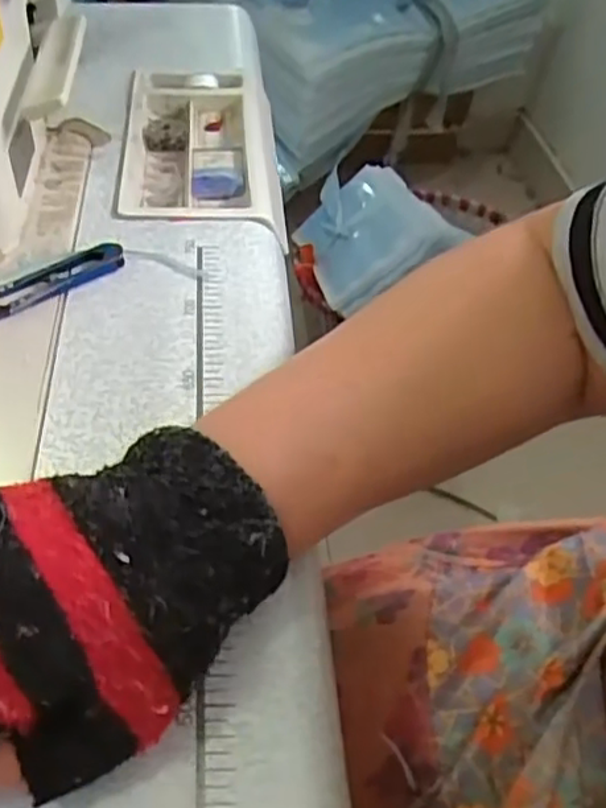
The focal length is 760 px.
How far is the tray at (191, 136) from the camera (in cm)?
48.7
